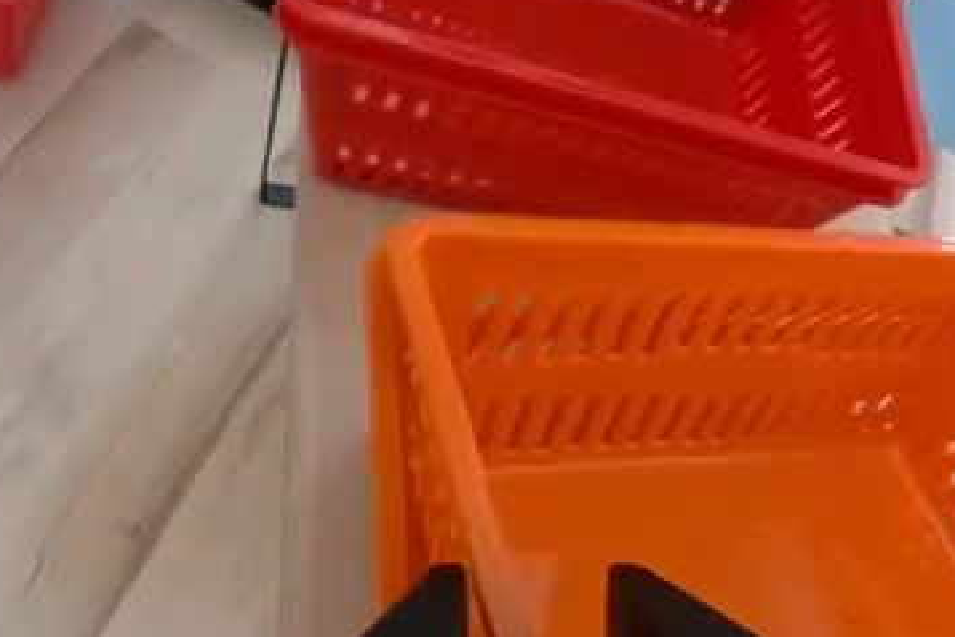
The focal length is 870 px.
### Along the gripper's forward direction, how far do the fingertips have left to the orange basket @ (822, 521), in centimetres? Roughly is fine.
10 centimetres.

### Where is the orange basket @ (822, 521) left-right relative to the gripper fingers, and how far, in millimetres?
Right: 76 millimetres.

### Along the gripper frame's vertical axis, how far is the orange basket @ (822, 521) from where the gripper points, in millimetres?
Down: 36 millimetres.

